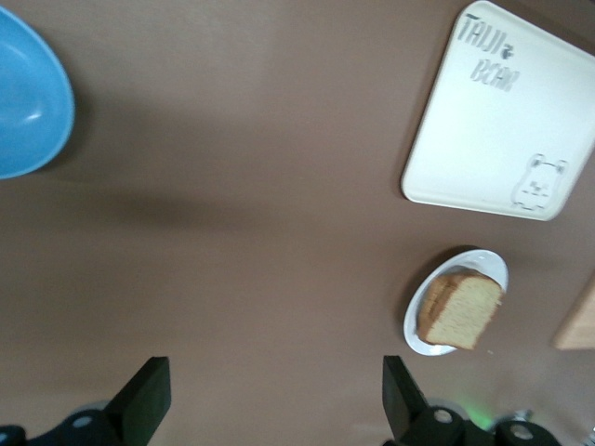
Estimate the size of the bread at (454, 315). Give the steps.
Physical size ≈ 14.0 cm
Edges: (440, 344), (476, 271)
Size in the image = √((476 - 440)² + (344 - 271)²) = 81 px
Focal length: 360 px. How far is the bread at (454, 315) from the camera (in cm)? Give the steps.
Depth = focal length × physical size / size in the image = 360 × 14.0 / 81 = 62.2 cm
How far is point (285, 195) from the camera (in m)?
0.453
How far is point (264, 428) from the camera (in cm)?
62.3
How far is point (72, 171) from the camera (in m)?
0.353
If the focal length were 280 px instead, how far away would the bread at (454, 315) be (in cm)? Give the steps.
Depth = focal length × physical size / size in the image = 280 × 14.0 / 81 = 48.4 cm
